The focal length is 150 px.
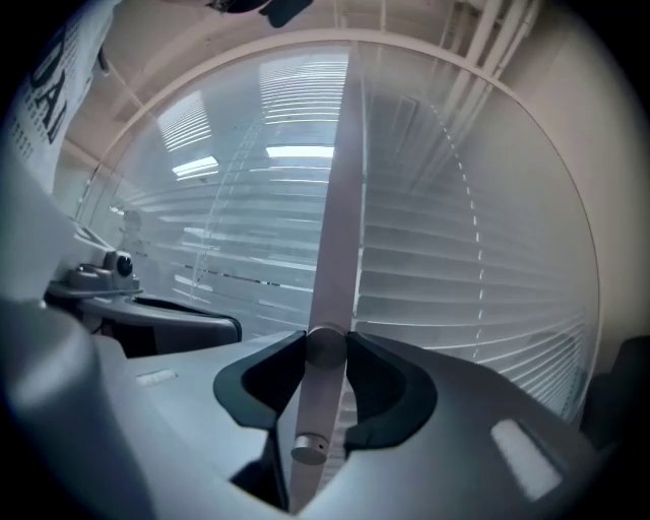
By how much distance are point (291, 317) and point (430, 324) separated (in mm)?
138

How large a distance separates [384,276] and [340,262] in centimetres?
5.8

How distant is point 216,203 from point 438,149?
13.47 inches

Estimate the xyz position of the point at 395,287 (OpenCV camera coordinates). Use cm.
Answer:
(6.6, 3.0, 13.8)

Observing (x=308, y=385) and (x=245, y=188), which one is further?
(x=245, y=188)

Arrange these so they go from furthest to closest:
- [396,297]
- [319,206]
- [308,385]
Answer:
[319,206] → [396,297] → [308,385]

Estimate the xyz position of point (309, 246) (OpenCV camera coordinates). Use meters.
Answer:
(-0.018, -0.011, 0.159)

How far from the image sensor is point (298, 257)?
15.7 cm

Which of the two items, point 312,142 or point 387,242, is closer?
point 387,242

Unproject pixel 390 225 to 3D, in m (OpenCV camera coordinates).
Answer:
(0.067, -0.032, 0.152)

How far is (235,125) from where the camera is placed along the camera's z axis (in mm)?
226

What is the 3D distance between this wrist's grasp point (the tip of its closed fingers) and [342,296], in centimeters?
3.2

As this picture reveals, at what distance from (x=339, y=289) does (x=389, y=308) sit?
6.3 centimetres

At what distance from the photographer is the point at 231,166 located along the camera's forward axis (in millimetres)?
197

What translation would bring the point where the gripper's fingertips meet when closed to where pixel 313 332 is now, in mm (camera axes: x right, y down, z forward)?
(-2, -2, -9)

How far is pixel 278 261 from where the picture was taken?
0.518 feet

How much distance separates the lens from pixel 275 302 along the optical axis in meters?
0.149

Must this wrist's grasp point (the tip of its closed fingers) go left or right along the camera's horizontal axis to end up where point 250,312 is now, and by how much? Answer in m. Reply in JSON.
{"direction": "left", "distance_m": 0.073}

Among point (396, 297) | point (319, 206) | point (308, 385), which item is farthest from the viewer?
point (319, 206)

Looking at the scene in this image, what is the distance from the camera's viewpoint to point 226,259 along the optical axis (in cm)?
16.3

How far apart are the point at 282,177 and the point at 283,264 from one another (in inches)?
4.54

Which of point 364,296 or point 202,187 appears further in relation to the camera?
point 202,187

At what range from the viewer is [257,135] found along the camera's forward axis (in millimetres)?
209

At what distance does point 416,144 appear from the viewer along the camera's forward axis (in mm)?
181

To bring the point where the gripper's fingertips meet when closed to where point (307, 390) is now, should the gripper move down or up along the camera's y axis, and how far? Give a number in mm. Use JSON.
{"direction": "down", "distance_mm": 45}

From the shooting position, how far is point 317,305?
105 mm

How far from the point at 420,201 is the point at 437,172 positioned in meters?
0.068
